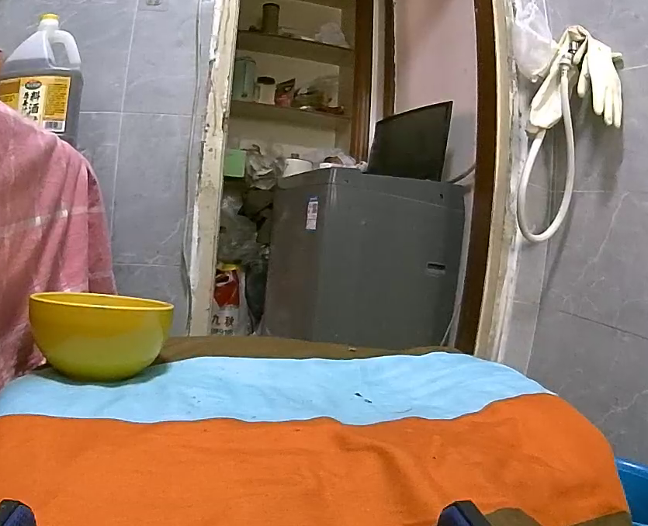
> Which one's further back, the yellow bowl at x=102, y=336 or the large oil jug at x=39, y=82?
The large oil jug lies farther out.
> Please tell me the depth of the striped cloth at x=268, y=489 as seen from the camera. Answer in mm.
Roughly 231 mm.
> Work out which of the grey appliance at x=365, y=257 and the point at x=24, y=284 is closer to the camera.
The closer one is the point at x=24, y=284.
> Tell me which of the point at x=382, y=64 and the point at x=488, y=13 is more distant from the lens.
The point at x=382, y=64, by depth.
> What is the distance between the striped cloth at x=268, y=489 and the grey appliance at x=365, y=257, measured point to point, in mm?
Approximately 1183 mm.
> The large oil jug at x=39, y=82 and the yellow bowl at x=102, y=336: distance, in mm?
That's roughly 474 mm.
